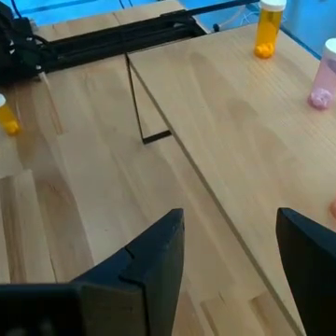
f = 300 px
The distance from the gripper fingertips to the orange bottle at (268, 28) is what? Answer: About 277 mm.
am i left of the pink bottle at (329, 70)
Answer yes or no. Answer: Yes.
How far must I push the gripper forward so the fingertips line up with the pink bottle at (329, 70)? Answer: About 184 mm.
